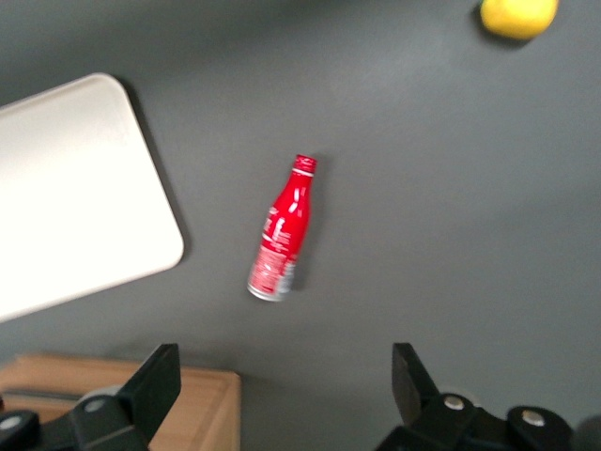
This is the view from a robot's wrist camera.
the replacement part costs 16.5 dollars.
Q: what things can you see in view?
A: there's a red bottle, a yellow lemon-like object, a white tray or board, a brown wooden-looking box and the black gripper fingers on a grey surface.
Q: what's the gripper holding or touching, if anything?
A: nothing
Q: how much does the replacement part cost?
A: it costs 16.5 dollars.
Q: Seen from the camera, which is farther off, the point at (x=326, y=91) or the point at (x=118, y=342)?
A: the point at (x=118, y=342)
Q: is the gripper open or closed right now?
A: it's open
